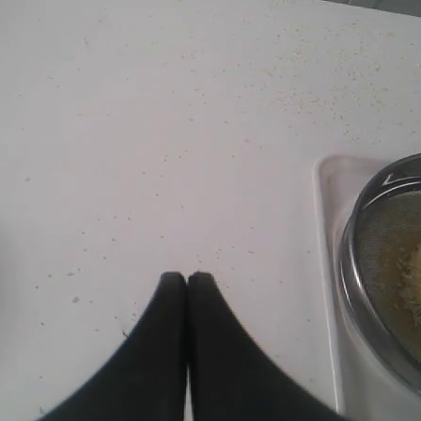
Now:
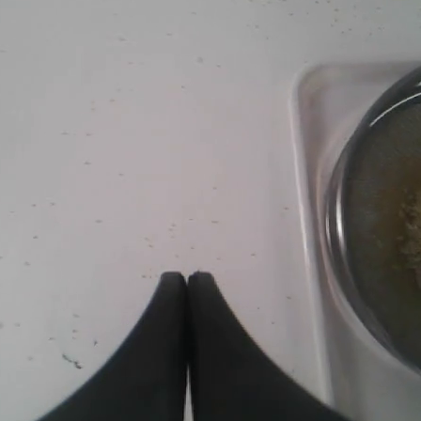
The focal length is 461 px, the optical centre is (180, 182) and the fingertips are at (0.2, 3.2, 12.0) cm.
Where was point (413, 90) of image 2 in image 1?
[402, 179]
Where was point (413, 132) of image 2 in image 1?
[405, 210]
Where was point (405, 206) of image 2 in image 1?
[401, 261]
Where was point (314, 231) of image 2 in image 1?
[330, 271]
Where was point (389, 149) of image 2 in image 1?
[388, 219]
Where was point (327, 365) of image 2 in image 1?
[340, 374]
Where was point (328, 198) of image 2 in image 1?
[341, 249]
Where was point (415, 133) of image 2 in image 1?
[407, 211]
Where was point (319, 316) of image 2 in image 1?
[333, 335]
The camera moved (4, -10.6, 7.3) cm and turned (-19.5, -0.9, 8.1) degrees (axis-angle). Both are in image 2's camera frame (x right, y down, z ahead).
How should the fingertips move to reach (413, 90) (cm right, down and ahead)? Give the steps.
Same point in image 1: (402, 179)
Lens distortion: small
Without the rotation = (402, 179) rotated by (19.5, 0.9, -8.1) degrees = (414, -21)
Parallax in y = -21 − 90 = -111 px
Pixels from centre = -21 − 182 = -203 px
Depth = (focal length × move down − pixels from centre × move ahead) / parallax = (461 × (-10.6) − (-203) × 7.3) / (-111) = (-4886.6 − (-1481.9)) / (-111) = -3404.7 / (-111) = 30.7 cm
Right of the camera ≈ 15.3 cm
Down from the camera ≈ -6.1 cm
From the fingertips = (right, down, depth) − fingertips = (15.3, -6.1, 30.7) − (0.2, 3.2, 12.0) = (15.1, -9.3, 18.7) cm
Would the fingertips close on that exact spot? no
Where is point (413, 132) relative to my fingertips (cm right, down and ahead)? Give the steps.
Same point in image 1: (405, 210)
Lens distortion: small
Without the rotation = (405, 210) rotated by (19.5, 0.9, -8.1) degrees = (416, 14)
Parallax in y = 14 − 132 = -118 px
Pixels from centre = 14 − 182 = -168 px
Depth = (focal length × move down − pixels from centre × move ahead) / parallax = (461 × (-10.6) − (-168) × 7.3) / (-118) = (-4886.6 − (-1226.4)) / (-118) = -3660.2 / (-118) = 31.0 cm
Right of the camera ≈ 15.4 cm
Down from the camera ≈ -3.3 cm
From the fingertips = (right, down, depth) − fingertips = (15.4, -3.3, 31.0) − (0.2, 3.2, 12.0) = (15.2, -6.5, 19.0) cm
Would the fingertips close on that exact spot? no
